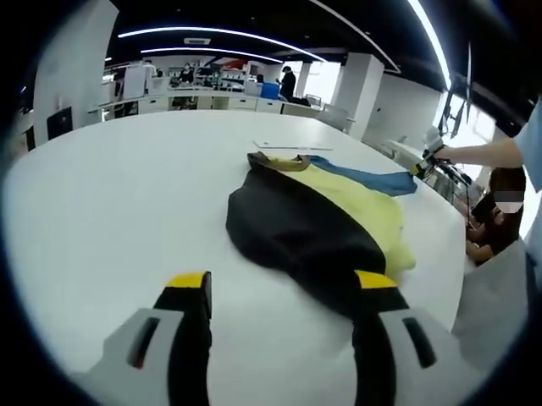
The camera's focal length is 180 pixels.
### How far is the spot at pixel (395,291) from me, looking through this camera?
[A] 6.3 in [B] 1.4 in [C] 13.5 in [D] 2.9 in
[D]

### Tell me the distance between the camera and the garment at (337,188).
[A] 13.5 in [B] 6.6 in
[A]

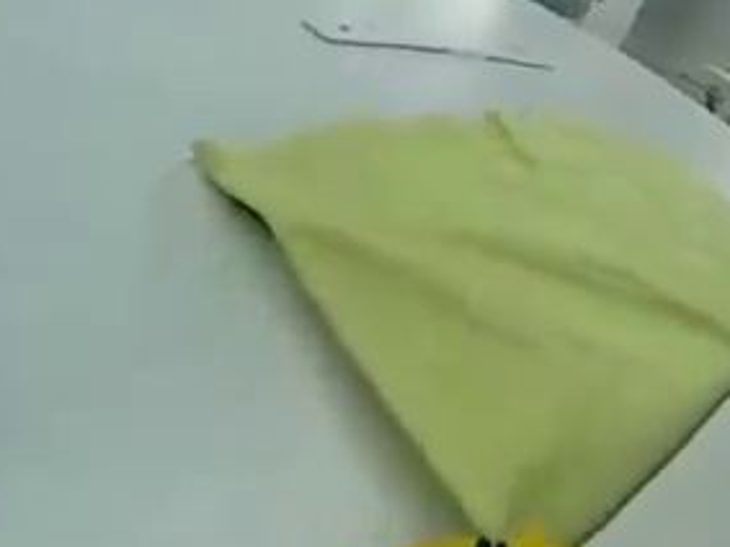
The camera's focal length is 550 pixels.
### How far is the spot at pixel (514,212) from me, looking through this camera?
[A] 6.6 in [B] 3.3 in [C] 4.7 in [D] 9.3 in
[D]

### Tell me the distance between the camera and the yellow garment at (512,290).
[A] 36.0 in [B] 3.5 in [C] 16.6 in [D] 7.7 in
[D]

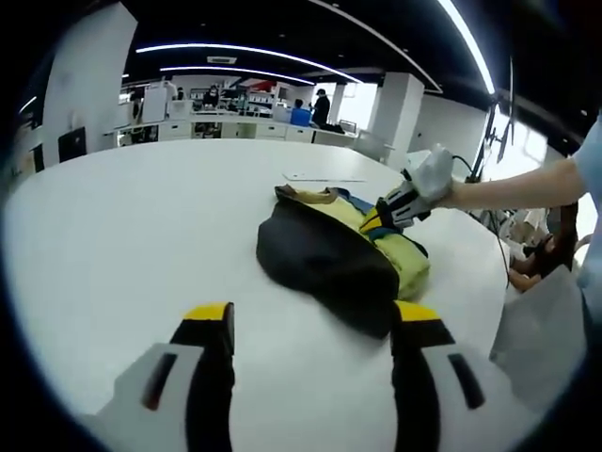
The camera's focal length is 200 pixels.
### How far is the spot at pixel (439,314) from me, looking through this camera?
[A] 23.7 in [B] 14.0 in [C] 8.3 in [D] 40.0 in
[C]

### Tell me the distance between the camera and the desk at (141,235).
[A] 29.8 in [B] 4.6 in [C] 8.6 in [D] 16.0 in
[C]

